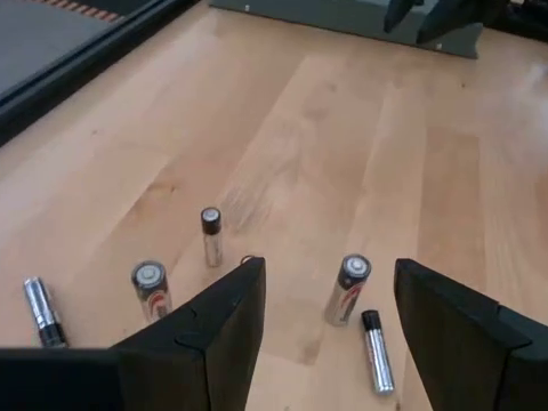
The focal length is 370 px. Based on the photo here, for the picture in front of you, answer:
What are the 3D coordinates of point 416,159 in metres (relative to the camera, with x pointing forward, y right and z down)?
(0.304, 0.120, -0.039)

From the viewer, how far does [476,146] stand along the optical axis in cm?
32.3

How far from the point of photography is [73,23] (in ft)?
6.98

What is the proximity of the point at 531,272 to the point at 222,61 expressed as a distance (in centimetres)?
33.2

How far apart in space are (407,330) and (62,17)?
8.607 ft

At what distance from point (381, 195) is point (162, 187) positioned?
0.16 metres

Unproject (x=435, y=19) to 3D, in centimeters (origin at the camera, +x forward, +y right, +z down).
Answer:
(24.6, 11.1, -12.8)

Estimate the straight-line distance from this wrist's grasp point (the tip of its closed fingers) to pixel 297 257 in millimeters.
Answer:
125

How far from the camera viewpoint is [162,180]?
26.7 cm

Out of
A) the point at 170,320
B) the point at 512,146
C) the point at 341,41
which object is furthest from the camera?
the point at 341,41

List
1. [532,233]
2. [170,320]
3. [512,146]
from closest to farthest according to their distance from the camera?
1. [170,320]
2. [532,233]
3. [512,146]

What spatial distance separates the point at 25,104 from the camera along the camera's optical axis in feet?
0.94

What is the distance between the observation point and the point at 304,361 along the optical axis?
0.625 feet

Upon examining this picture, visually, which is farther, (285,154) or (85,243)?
(285,154)

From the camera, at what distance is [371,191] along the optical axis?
0.28 metres

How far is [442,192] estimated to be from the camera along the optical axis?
28.0 centimetres

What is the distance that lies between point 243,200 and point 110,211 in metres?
0.09

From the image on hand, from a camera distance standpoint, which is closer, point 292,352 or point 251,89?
point 292,352

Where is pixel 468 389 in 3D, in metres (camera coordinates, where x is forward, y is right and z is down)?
(0.067, 0.037, 0.035)

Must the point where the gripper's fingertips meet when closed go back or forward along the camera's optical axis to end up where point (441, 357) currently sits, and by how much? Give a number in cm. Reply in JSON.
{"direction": "back", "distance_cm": 3.2}

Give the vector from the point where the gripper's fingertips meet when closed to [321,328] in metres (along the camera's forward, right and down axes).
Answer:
(0.095, 0.008, 0.048)

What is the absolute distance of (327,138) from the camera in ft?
1.03

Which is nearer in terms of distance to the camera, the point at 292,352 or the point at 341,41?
the point at 292,352

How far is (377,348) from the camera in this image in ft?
0.62

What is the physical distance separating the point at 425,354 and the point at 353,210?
7.15 inches

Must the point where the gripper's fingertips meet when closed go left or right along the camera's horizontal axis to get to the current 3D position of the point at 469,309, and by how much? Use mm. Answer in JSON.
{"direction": "right", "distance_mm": 19}

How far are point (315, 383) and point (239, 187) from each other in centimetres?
14.0
